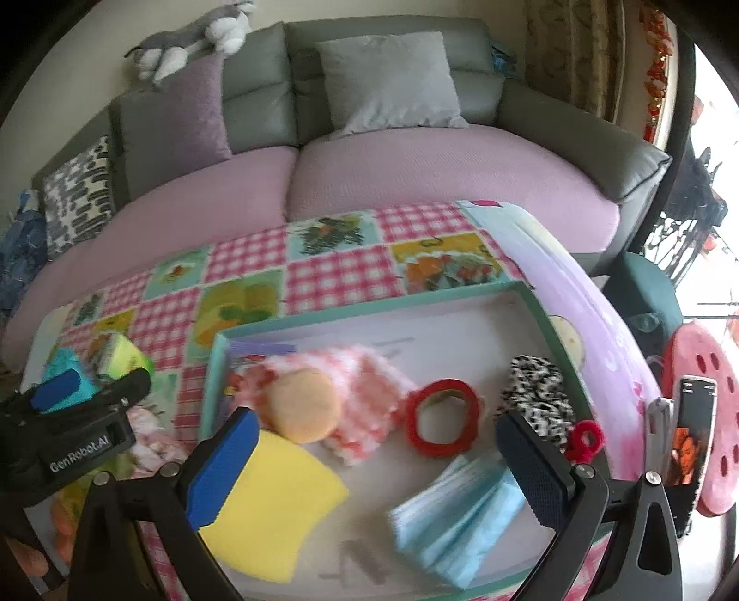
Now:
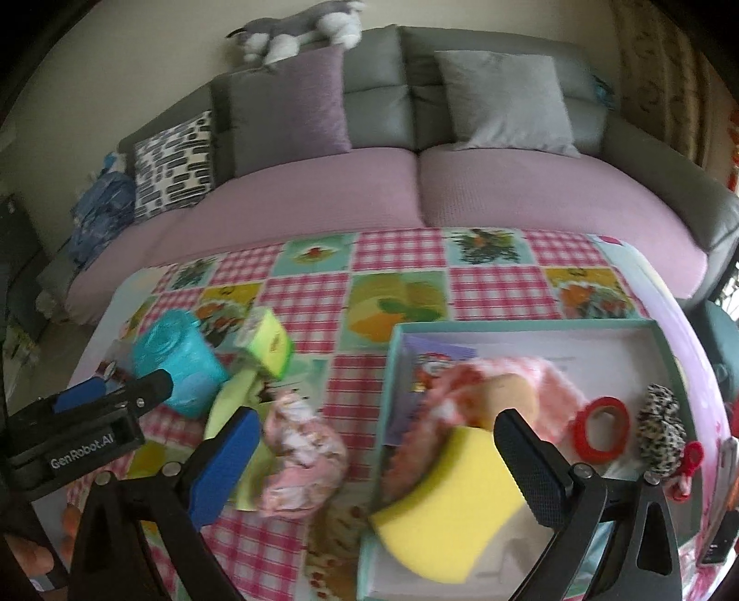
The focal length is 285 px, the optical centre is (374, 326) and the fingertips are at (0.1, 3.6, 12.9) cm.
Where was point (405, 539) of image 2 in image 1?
[220, 540]
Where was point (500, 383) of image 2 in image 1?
[287, 380]
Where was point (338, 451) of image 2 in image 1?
[180, 458]
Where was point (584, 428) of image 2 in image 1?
[414, 419]
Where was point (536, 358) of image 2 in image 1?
[351, 346]
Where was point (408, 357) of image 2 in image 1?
[226, 363]
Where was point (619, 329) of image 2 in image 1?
[472, 297]
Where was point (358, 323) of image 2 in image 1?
[202, 335]
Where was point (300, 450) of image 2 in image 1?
[145, 458]
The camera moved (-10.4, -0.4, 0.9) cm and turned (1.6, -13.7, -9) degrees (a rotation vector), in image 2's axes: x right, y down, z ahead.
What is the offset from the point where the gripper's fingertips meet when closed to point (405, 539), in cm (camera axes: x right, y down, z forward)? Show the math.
In image 1: (220, 540)
Lens distortion: too large to triangulate
Depth by eye ≈ 13.0 cm
Right of the camera ≈ 1.8 cm
Down from the camera ≈ 12.3 cm
From the fingertips = (right, down, depth) − fingertips = (1.8, 12.3, 13.0) − (0.1, 3.6, 12.9) = (1.7, 8.7, 0.1) cm
Is that point where the fingertips would close? no
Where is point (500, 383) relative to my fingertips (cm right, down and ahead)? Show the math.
In image 1: (287, 380)
Lens distortion: too large to triangulate
Depth by eye ≈ 17.9 cm
Right of the camera ≈ 8.7 cm
Down from the camera ≈ 3.9 cm
From the fingertips = (right, down, depth) − fingertips = (8.7, 3.9, 17.9) − (0.1, 3.6, 12.9) = (8.6, 0.3, 5.0) cm
Is that point where the fingertips would close? no
